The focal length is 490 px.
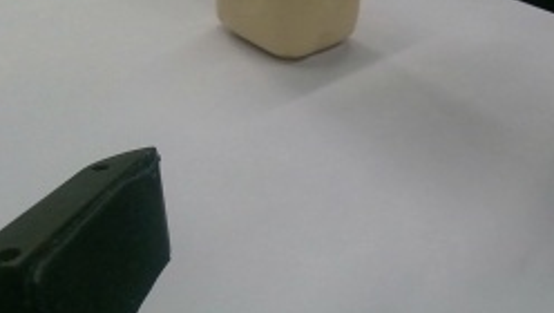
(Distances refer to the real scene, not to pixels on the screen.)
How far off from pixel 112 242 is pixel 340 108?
0.232m

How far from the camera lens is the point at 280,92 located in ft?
1.006

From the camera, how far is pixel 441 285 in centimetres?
19.9

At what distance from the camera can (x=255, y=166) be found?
0.250 meters

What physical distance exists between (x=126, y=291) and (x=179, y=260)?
12.1cm

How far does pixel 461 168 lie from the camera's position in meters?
0.260

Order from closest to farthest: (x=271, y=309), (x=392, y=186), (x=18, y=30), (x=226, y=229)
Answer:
1. (x=271, y=309)
2. (x=226, y=229)
3. (x=392, y=186)
4. (x=18, y=30)

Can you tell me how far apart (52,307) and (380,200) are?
189mm

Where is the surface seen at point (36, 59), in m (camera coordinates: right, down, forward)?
(-0.142, -0.058, 0.314)

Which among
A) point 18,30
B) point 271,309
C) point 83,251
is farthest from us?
point 18,30

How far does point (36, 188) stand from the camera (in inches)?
9.04

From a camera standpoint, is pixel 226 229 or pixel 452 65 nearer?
pixel 226 229

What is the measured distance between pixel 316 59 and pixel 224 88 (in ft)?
0.247

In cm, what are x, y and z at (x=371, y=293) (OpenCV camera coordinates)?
(3.9, 5.6, 19.4)

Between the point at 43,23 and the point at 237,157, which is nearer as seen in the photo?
the point at 237,157

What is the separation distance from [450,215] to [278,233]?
3.39 inches

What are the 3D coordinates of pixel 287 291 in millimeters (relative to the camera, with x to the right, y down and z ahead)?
(4, 54, 193)

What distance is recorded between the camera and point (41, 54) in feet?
1.047

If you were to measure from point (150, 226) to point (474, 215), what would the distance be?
0.184 metres

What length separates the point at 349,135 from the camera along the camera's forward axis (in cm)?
27.7

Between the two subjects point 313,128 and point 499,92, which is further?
point 499,92

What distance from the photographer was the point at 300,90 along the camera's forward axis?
310 millimetres

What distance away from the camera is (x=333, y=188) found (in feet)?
0.791
